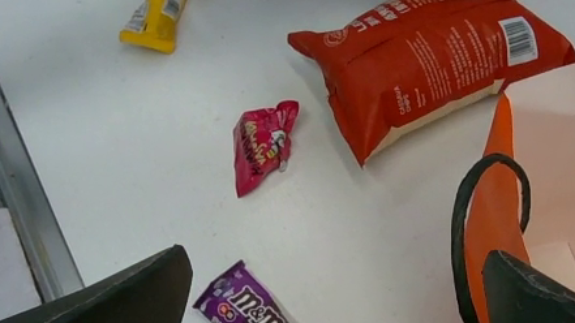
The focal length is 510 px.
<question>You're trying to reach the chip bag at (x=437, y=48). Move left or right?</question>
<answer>Right.</answer>
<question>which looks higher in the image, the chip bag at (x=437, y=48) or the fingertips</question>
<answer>The chip bag at (x=437, y=48).</answer>
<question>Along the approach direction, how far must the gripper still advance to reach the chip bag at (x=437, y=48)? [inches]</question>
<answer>Approximately 13.7 inches.</answer>
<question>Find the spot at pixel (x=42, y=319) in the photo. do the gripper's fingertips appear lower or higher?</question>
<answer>Higher.</answer>
